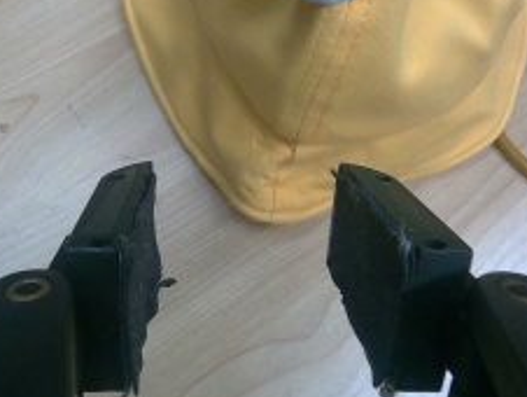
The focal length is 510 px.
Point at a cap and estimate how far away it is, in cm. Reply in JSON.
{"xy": [329, 22], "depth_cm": 14.5}
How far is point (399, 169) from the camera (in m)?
0.213
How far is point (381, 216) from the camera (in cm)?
8.5
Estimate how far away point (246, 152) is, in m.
0.198
